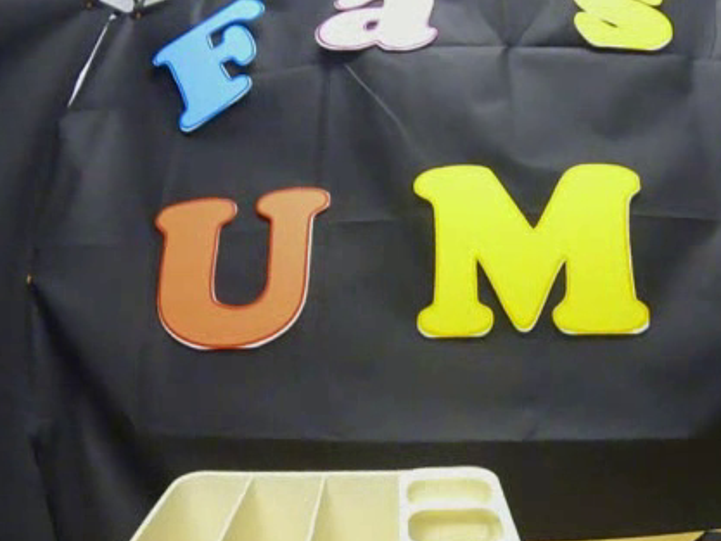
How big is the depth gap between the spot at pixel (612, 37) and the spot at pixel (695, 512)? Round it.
0.20m.
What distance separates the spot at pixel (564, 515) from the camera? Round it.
0.67m.
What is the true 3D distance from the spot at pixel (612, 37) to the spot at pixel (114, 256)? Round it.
0.95m.
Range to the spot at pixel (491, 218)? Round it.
0.80m.
